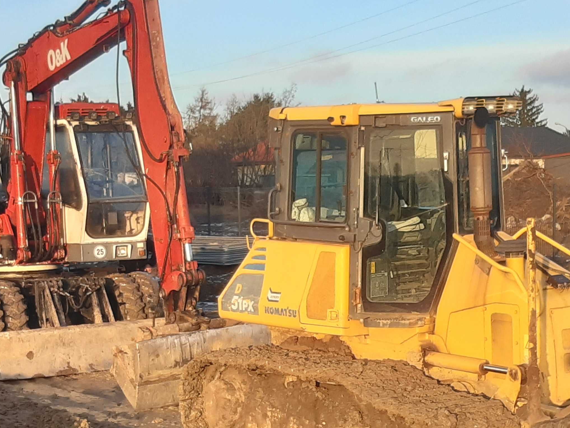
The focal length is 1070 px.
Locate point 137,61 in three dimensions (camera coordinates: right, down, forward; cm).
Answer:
(-158, -163, 1170)

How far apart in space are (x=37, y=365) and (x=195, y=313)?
1.76 meters

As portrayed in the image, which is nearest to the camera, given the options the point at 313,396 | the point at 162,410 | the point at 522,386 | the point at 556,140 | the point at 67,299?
the point at 522,386

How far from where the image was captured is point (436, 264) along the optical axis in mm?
6922

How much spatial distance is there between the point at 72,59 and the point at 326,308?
255 inches

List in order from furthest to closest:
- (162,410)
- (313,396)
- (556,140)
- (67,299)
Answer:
(556,140) > (67,299) > (162,410) > (313,396)

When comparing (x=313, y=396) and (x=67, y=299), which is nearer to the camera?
(x=313, y=396)

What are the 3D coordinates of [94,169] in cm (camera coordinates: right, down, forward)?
(-225, -52, 1275)

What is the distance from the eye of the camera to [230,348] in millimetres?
7799

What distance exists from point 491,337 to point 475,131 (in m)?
1.29

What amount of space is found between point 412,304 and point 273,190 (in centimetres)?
132

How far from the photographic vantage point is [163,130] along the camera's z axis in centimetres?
1152

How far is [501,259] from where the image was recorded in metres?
6.57

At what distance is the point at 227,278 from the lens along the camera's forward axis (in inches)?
898

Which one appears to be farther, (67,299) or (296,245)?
(67,299)

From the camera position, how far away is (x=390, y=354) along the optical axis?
7.08m

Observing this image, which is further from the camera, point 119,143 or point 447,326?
point 119,143

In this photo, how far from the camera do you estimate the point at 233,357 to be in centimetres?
757

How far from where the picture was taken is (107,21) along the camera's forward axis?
12.0 metres

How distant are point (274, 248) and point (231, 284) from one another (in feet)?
1.92

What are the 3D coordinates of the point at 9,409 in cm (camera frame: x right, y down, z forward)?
(-266, 188, 1019)

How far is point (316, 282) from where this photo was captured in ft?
23.6

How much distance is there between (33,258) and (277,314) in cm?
601
